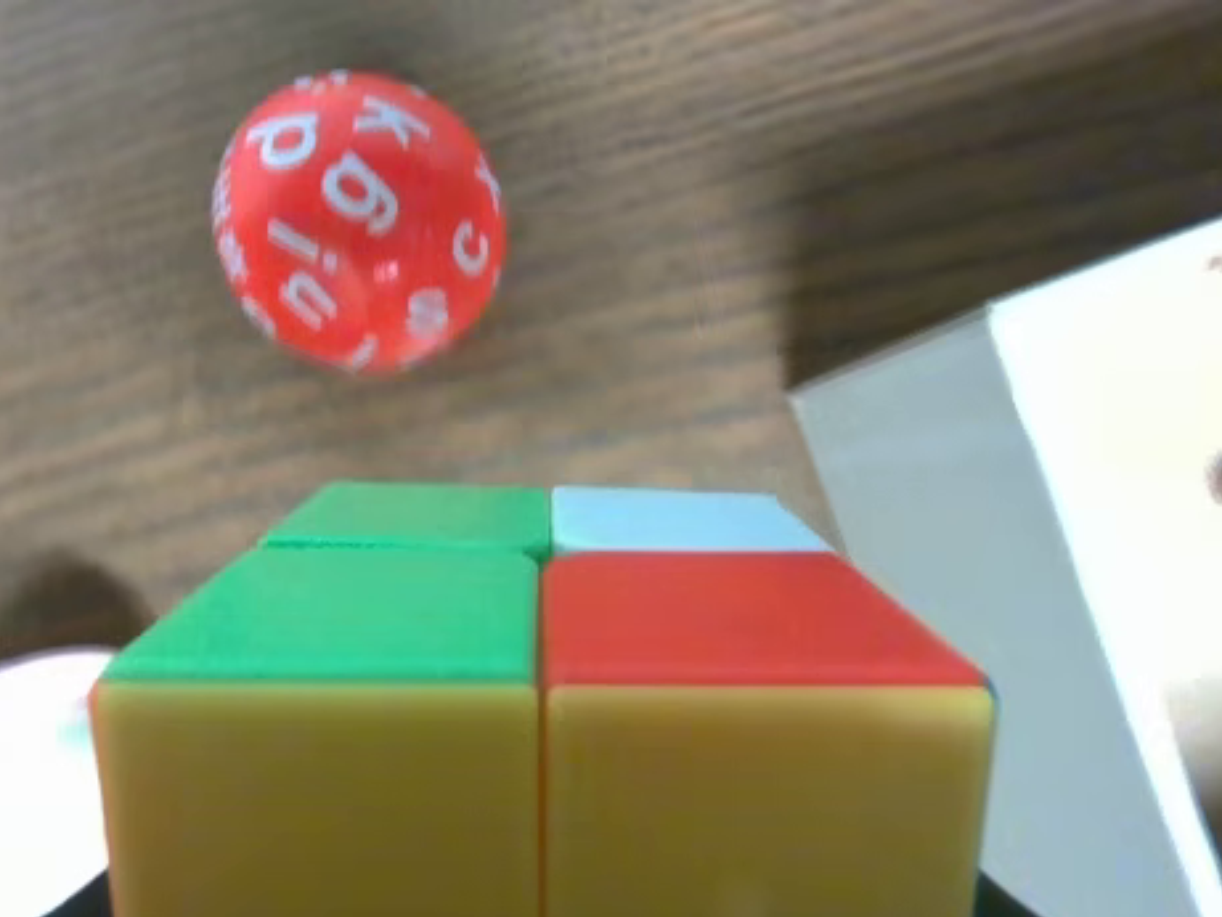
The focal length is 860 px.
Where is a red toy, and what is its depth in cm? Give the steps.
Position in the image: (353, 202)
Edges: (219, 179), (500, 264)
Size in the image = sqrt((500 - 219)^2 + (264 - 179)^2) = 294 px
Physical size: about 6.0 cm
Distance = focal length * physical size / size in the image = 860 * 6.0 / 294 = 17.6 cm
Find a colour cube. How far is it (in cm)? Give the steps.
Position in the image: (526, 719)
Edges: (94, 718), (992, 718)
Size in the image = 992 - 94 = 898 px
Physical size: about 5.7 cm
Distance = focal length * physical size / size in the image = 860 * 5.7 / 898 = 5.5 cm
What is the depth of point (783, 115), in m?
0.230
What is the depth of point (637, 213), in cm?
22.9
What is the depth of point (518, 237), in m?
0.228
